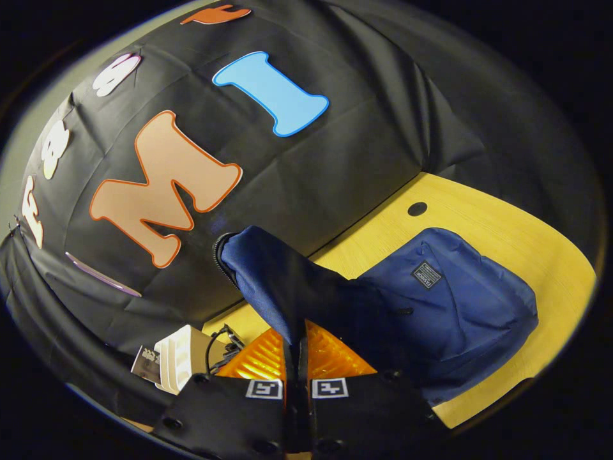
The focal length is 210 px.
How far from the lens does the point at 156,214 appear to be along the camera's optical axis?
16.20 inches

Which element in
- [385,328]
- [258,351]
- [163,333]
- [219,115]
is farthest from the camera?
[163,333]

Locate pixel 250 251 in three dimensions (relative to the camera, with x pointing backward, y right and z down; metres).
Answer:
(-0.138, -0.039, 0.017)

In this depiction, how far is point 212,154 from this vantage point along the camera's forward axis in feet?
1.331

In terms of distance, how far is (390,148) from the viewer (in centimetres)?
50.8

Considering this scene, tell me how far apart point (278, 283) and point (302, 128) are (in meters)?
0.432

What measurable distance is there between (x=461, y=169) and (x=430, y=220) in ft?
0.892

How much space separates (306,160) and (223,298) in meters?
0.523

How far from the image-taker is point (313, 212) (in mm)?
535

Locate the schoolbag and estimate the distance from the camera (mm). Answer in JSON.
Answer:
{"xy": [464, 306], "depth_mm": 202}

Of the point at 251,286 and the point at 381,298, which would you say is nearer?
the point at 251,286

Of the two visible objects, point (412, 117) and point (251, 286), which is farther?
point (412, 117)

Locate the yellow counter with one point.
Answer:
(527, 243)

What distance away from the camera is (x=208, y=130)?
381mm

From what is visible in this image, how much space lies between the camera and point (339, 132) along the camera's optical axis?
0.456 m

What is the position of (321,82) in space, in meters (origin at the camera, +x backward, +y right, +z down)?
(-0.388, 0.043, -0.426)

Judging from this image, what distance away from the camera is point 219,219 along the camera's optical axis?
47.0cm

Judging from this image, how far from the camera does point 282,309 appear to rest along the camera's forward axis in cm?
12.0

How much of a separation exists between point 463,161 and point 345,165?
0.420 meters
